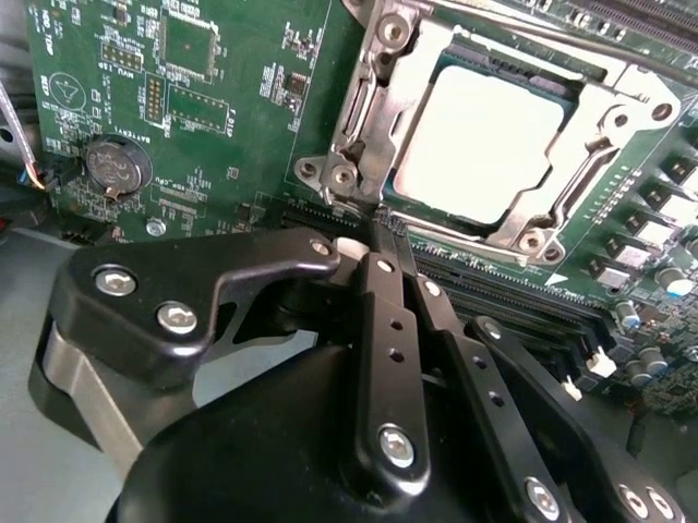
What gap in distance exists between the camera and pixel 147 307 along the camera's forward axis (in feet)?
0.235

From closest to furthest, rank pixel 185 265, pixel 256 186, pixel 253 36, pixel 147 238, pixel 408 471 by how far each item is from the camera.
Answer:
pixel 408 471 → pixel 185 265 → pixel 253 36 → pixel 256 186 → pixel 147 238

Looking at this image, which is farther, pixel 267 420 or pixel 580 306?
pixel 580 306

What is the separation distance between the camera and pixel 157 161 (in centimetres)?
15.6

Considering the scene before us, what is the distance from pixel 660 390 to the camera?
197 mm

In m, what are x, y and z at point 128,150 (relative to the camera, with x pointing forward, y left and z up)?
(0.149, 0.076, 0.037)

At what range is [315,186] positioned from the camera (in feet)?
0.503

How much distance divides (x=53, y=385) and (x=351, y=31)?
11.3 centimetres

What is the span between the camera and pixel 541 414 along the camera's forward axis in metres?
0.100

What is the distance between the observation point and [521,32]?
0.381ft

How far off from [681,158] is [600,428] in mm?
92

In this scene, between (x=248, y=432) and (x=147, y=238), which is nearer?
(x=248, y=432)

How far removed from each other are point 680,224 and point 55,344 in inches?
7.07

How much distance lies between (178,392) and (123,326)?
0.048 feet

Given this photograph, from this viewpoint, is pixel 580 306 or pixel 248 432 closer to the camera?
pixel 248 432

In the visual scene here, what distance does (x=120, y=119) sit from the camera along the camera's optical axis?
5.84 inches

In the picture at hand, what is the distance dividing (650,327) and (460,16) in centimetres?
14.4

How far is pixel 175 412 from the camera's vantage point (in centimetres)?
6.9

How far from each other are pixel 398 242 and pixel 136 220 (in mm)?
106

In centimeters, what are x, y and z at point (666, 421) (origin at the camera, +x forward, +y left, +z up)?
(20.7, -15.5, -7.9)

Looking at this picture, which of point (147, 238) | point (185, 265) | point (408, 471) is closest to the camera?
point (408, 471)

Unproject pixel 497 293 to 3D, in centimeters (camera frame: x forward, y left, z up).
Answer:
(17.1, -6.0, -1.4)

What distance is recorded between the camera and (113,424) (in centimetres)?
6.6
